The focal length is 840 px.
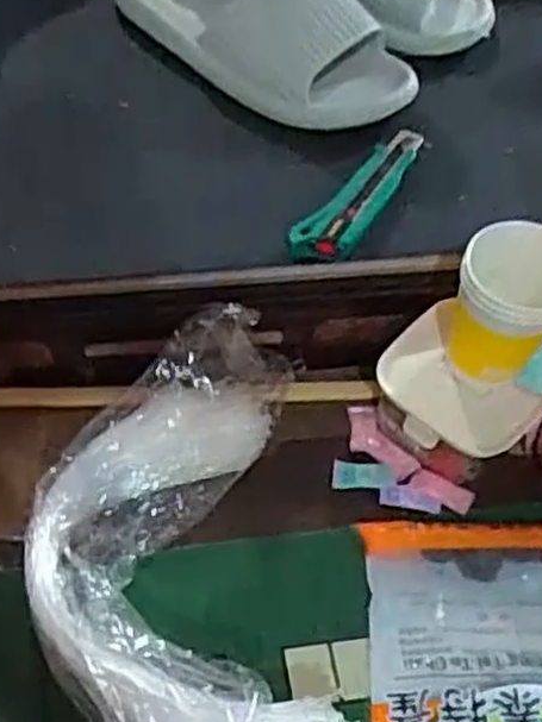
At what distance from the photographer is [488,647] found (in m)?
0.524

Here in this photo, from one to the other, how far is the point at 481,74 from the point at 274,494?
0.414 m

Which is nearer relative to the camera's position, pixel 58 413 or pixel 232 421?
pixel 232 421

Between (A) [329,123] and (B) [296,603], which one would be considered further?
(A) [329,123]

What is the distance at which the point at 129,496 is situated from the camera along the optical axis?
0.572 m

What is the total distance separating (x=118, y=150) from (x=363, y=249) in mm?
193

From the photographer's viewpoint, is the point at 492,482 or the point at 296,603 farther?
the point at 492,482

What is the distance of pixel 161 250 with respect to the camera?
652 millimetres

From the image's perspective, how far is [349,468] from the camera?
0.619m

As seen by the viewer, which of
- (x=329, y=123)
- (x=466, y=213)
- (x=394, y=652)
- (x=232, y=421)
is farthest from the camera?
(x=329, y=123)

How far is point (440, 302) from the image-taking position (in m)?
0.632

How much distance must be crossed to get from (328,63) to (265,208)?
0.138 metres

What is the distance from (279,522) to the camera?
59.0 centimetres

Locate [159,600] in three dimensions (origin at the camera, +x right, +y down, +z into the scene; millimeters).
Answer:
(-74, 158, 539)

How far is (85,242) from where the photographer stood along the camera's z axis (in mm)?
643

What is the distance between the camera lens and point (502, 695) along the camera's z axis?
504mm

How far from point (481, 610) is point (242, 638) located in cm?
15.9

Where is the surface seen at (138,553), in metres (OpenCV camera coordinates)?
(-0.091, 0.132, 0.564)

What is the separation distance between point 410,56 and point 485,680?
20.27 inches

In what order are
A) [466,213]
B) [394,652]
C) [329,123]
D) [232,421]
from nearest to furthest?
[394,652] < [232,421] < [466,213] < [329,123]

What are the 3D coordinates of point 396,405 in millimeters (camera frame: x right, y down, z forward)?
(89, 32, 605)

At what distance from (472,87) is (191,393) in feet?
1.255

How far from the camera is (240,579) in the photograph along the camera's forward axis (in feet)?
1.839
